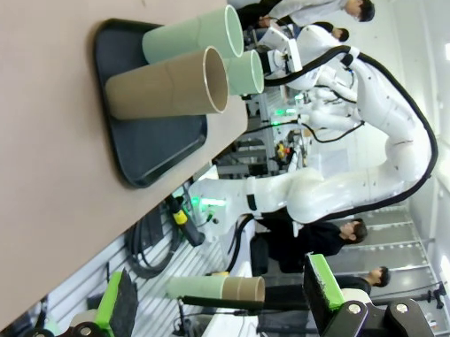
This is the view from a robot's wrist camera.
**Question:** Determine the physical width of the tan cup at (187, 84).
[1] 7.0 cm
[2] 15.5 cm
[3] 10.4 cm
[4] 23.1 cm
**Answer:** 1

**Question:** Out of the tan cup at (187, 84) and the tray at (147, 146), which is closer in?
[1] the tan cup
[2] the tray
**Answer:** 1

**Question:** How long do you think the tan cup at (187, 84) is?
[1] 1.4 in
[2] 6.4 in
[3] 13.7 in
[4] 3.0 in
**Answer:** 2

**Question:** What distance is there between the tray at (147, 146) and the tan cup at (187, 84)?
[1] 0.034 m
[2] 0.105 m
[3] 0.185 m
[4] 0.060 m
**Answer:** 3

